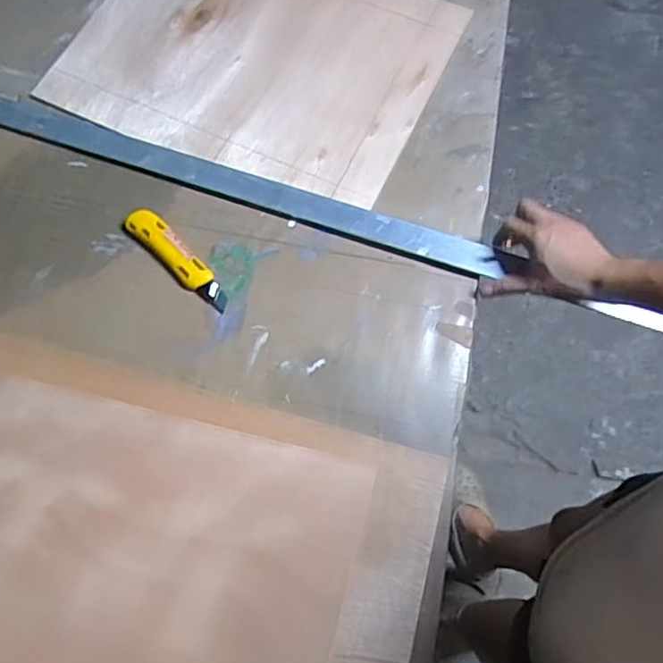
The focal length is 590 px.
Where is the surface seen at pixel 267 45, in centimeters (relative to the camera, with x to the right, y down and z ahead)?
(-8.9, -39.7, 79.8)

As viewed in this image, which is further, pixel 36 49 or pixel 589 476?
pixel 589 476

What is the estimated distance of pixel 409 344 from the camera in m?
0.675

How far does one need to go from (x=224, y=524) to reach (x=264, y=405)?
0.506 feet

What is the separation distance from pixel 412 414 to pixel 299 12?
575 millimetres

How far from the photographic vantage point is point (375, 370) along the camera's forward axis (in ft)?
2.184

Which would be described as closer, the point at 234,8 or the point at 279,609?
the point at 279,609

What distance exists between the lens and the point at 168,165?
28.80 inches

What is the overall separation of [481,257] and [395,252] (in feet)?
0.326

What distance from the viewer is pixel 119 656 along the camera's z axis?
0.475 meters

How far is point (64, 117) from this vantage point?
760 mm

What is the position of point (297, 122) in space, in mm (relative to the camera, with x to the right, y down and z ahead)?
(-45, -272, 756)

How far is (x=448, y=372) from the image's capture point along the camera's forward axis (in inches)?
26.19

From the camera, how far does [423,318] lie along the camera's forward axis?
2.251ft

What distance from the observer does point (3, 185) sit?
2.412 ft

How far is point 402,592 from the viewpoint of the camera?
59.3 cm

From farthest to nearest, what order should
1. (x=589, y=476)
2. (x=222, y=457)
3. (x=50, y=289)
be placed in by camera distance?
(x=589, y=476), (x=50, y=289), (x=222, y=457)

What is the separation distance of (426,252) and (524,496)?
873 mm

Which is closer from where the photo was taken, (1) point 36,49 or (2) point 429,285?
(2) point 429,285

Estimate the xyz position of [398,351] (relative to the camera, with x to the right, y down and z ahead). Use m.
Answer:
(0.075, 0.022, 0.673)

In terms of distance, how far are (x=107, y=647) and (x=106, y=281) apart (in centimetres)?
38.6

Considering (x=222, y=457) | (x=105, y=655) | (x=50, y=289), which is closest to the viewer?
(x=105, y=655)

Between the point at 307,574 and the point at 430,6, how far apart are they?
2.445 feet
